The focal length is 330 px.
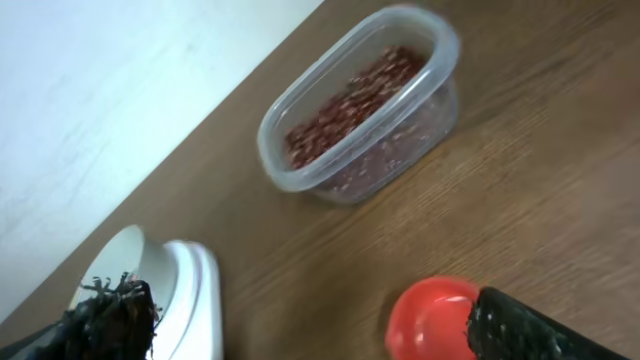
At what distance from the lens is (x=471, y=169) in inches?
9.25

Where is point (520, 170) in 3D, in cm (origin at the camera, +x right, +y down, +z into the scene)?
(12.8, -0.6, 21.4)

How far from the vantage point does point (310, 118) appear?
307 mm

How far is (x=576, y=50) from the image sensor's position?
23.1 centimetres

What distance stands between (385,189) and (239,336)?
180 mm

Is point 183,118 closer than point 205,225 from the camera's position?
No

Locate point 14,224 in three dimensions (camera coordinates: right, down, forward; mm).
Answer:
(-599, 86, 640)

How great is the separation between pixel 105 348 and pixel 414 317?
0.549ft

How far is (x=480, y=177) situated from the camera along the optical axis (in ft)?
0.75

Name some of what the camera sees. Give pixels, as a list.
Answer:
- tub [361,118]

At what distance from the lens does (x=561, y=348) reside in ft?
0.20

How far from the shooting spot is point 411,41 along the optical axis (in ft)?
0.88

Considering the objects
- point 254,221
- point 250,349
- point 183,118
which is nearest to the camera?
point 250,349

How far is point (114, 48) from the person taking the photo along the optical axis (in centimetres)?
51.6

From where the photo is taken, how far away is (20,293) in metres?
0.74

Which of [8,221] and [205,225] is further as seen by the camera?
[8,221]

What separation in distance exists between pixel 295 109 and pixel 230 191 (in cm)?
17.4

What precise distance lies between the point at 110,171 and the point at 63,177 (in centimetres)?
8.1
